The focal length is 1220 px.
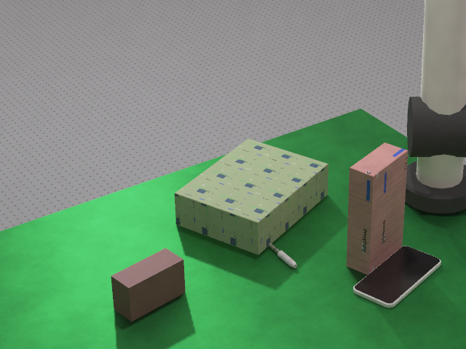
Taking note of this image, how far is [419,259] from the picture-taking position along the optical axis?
6.172 feet

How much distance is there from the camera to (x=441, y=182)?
6.560 feet

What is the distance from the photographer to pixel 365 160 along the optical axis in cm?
180.8

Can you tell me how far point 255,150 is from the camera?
6.799 ft

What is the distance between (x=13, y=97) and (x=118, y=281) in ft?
7.827

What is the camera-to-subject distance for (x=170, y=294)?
71.32 inches

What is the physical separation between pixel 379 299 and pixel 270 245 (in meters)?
0.214

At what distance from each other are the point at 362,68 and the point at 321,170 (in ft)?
7.240

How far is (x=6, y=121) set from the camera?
12.811 ft

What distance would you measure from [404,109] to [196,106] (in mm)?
668

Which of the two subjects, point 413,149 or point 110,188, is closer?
point 413,149

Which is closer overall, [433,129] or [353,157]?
[433,129]

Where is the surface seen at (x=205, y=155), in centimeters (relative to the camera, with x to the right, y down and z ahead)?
(-8.2, -5.8, 369.1)

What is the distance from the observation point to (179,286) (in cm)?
182.0

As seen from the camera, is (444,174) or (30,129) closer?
(444,174)

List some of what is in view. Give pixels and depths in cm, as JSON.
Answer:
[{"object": "phone", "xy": [397, 276], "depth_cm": 184.3}]

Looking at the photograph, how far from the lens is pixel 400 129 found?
3.805 metres

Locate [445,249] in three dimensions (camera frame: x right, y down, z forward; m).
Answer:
(0.334, 0.117, 1.918)
